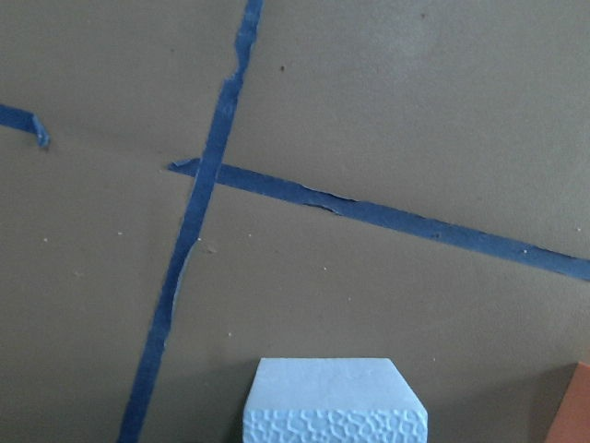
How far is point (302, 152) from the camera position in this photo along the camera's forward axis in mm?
203

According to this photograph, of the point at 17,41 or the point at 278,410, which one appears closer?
the point at 278,410

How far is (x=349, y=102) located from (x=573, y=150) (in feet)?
0.356

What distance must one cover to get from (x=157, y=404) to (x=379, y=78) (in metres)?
0.185

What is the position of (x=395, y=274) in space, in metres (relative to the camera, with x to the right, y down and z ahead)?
(0.047, 0.025, 0.200)

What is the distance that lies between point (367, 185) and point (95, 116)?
134 millimetres

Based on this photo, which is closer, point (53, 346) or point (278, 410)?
point (278, 410)

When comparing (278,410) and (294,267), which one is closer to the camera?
(278,410)

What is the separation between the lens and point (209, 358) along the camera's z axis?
0.650 ft

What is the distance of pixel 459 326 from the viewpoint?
0.650ft

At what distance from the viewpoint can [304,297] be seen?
0.654ft

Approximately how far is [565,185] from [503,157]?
0.032 metres

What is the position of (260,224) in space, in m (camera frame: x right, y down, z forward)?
(-0.017, 0.002, 0.201)

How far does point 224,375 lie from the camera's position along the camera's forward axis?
19.8cm

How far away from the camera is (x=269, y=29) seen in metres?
0.206

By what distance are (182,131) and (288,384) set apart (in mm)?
124

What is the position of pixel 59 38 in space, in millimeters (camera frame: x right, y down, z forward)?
(-115, -89, 207)

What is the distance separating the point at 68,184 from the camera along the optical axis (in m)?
0.203

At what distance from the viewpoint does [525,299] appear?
0.198 metres

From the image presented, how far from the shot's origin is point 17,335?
0.199 metres

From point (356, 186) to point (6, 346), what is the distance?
0.592 feet
